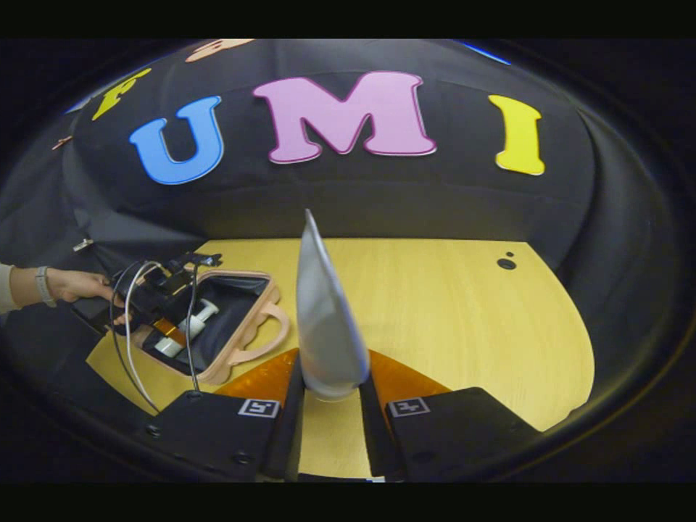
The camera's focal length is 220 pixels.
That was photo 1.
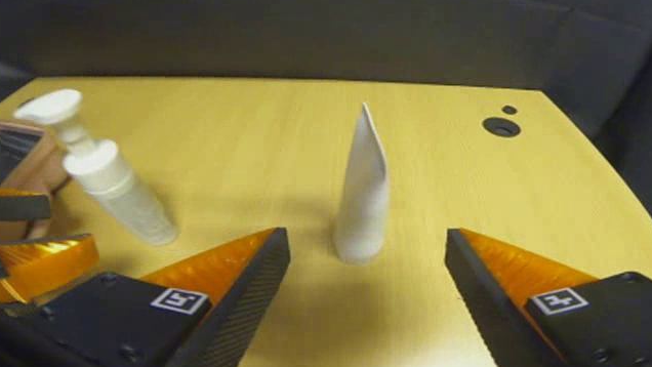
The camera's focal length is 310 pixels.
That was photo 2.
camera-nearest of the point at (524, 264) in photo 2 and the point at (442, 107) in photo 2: The point at (524, 264) in photo 2.
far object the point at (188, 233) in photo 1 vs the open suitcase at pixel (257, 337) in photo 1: The point at (188, 233) in photo 1.
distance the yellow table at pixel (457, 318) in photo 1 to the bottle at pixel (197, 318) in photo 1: 53.6cm.
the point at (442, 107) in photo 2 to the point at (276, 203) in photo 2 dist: 28.3cm.
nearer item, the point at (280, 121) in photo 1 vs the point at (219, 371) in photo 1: The point at (219, 371) in photo 1.
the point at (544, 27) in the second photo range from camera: 32.5cm.
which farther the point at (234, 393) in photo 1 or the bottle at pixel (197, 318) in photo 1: The bottle at pixel (197, 318) in photo 1.
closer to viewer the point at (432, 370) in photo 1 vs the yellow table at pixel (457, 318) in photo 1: The point at (432, 370) in photo 1.
